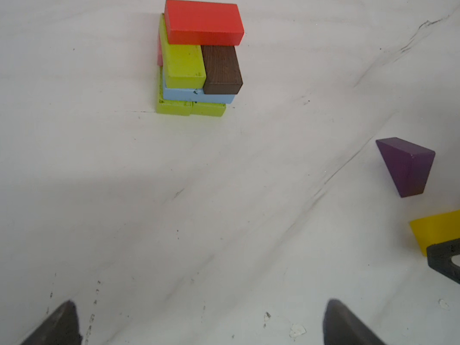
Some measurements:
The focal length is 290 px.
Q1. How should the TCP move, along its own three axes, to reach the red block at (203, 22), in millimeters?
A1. Right by 3 millimeters, up by 72 millimeters, forward by 184 millimeters

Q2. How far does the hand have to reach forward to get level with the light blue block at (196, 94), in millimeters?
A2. 173 millimeters

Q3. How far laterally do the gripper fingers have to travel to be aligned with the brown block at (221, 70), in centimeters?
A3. Right by 1.8 centimeters

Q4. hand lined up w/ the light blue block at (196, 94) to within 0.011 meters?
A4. No

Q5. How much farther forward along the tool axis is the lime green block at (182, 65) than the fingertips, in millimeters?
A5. 167 millimeters

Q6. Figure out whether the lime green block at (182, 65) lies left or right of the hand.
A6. Left

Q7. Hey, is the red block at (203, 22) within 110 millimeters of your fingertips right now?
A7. No

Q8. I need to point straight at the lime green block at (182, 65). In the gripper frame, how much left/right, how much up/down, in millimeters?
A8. Left by 13 millimeters, up by 44 millimeters

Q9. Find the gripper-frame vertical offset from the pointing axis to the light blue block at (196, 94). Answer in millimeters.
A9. Up by 21 millimeters

